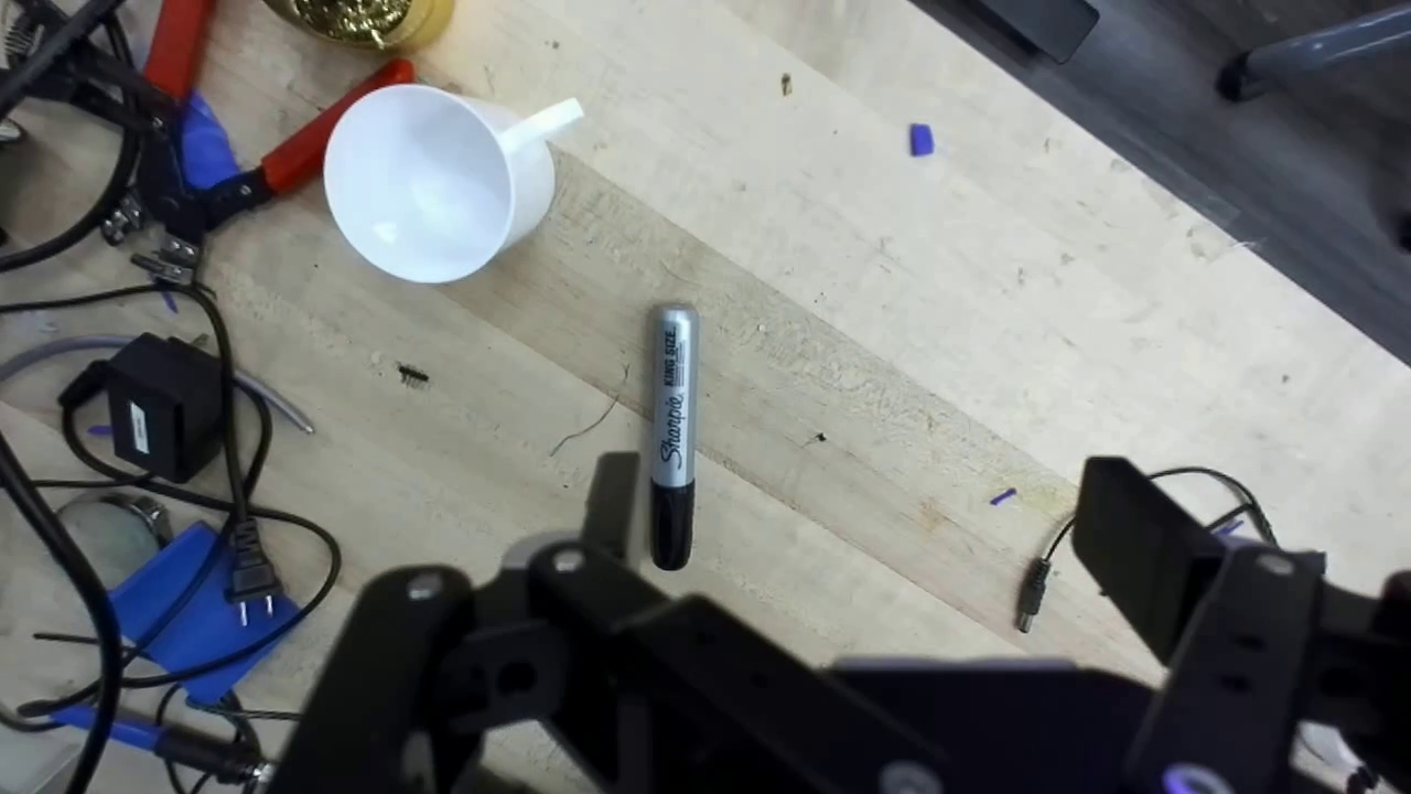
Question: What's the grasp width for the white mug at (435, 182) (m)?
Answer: Roughly 0.095 m.

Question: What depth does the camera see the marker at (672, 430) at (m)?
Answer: 0.395 m or so.

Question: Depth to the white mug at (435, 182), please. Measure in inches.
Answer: About 12.3 in.

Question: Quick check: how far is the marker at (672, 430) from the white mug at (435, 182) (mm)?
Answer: About 156 mm.

